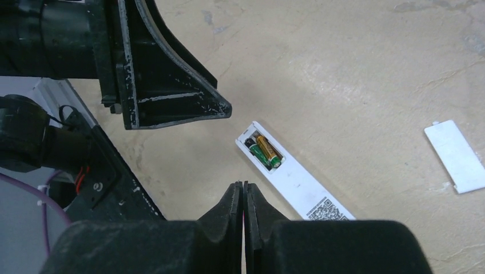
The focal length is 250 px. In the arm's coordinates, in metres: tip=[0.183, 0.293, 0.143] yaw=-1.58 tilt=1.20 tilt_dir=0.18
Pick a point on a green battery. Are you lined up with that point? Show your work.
Green battery: pixel (250, 142)
Going straight down, the gripper lands at: (292, 201)
Gap right in the picture ~ -0.045 m
Gap up in the picture ~ 0.067 m
Picture right, in the arm's axes = (cos(yaw), sin(yaw)) = (cos(-1.58), sin(-1.58)) = (-0.009, -1.000)
Picture up, in the arm's axes = (-sin(yaw), cos(yaw)) = (1.000, -0.009)
Move = gap right * picture right + gap up * picture up = -0.045 * (-0.009, -1.000) + 0.067 * (1.000, -0.009) = (0.067, 0.044) m
Goal = tip + move = (0.183, 0.293) + (0.067, 0.044) = (0.250, 0.337) m
Distance to move = sqrt(0.067**2 + 0.044**2) = 0.080 m
Lined up (within 0.02 m)? 0.080 >= 0.02, so no
